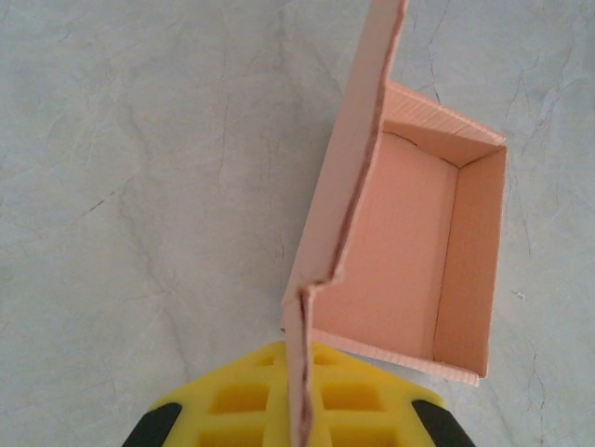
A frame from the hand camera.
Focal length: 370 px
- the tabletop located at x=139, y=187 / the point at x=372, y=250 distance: 150 mm
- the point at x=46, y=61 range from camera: 236 mm
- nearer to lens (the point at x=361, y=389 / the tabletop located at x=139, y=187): The point at x=361, y=389
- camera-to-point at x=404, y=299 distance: 227 mm
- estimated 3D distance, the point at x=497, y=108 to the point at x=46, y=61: 331 mm
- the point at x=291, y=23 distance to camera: 278 mm
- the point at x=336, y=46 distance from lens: 279 mm
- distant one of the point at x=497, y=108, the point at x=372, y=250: The point at x=497, y=108
